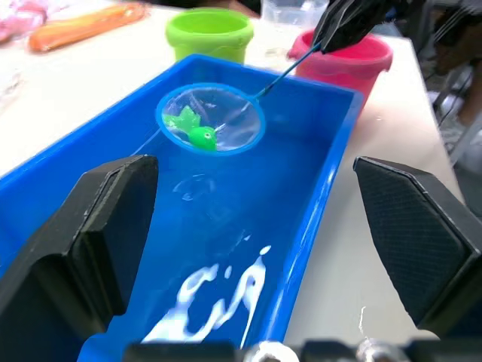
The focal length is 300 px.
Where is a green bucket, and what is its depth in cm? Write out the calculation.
Location: (205, 39)
Endpoints: (165, 33), (252, 36)
Apparent span = √((252 − 165)² + (36 − 33)²) = 87 px
Physical span ≈ 11.2 cm
Distance = focal length × physical span ÷ apparent span = 300 × 11.2 ÷ 87 = 38.6 cm
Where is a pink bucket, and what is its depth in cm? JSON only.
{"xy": [354, 67], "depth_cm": 30.6}
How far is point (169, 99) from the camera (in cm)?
21.3
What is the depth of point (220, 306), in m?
0.195
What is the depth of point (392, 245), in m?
0.078
